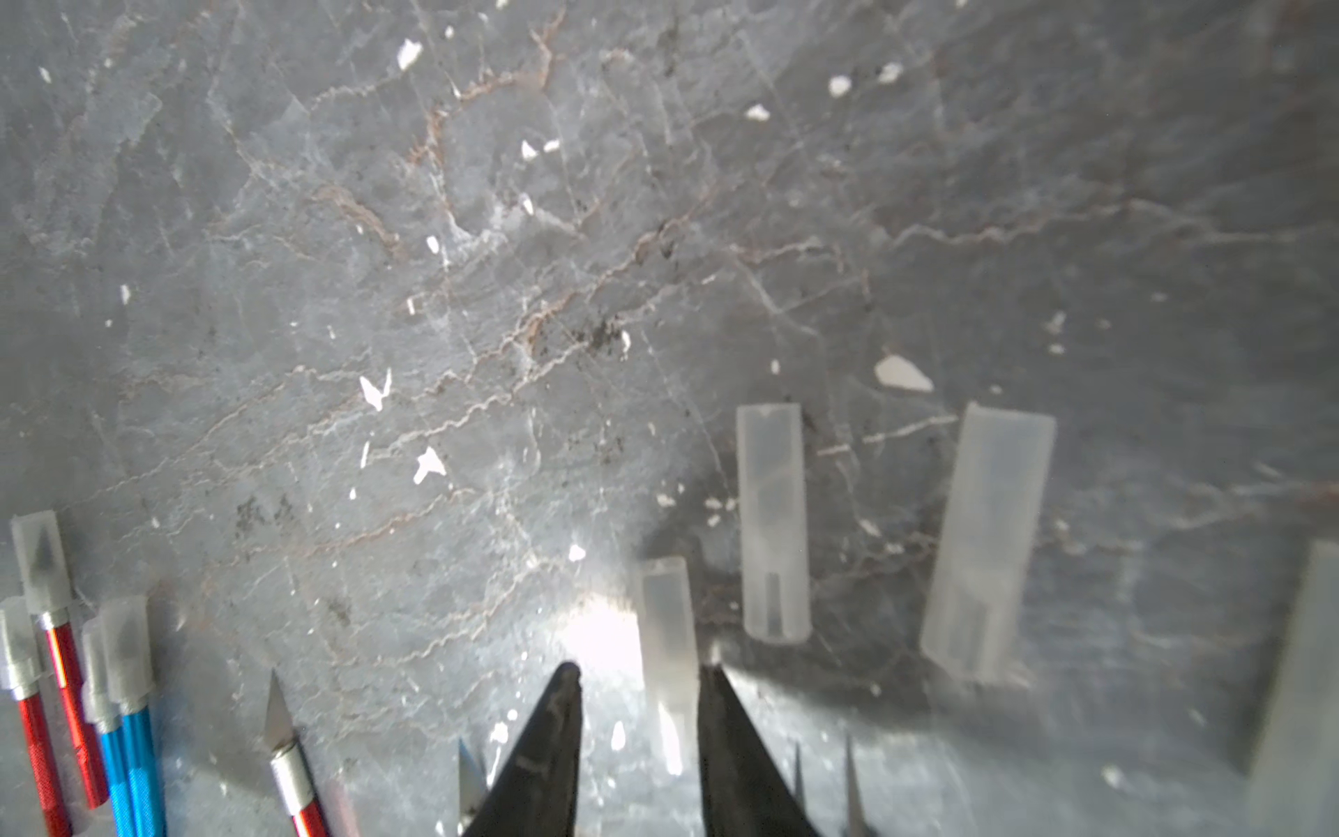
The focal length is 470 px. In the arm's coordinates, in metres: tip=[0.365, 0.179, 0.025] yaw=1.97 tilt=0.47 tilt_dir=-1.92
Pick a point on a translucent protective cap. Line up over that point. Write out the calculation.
Translucent protective cap: pixel (123, 614)
Where the gripper would land: (668, 647)
Offset right in the image ~ -0.221 m
Offset up in the image ~ -0.036 m (measured parallel to the ground, though from here the point appears above the landing spot)
Image right, in the arm's axes = (cos(yaw), sin(yaw)) = (cos(1.97), sin(1.97)) = (-0.389, 0.921)
Image up, in the arm's axes = (-sin(yaw), cos(yaw)) = (-0.921, -0.389)
Move = offset right * image right + offset up * image up = -0.221 * (-0.389, 0.921) + (-0.036) * (-0.921, -0.389) = (0.119, -0.190) m
Target = tip + move = (0.365, 0.179) + (0.119, -0.190) = (0.484, -0.011) m
Distance to move = sqrt(0.119**2 + (-0.190)**2) = 0.224 m
Lined up to begin with (within 0.02 m)? 0.224 >= 0.02, so no
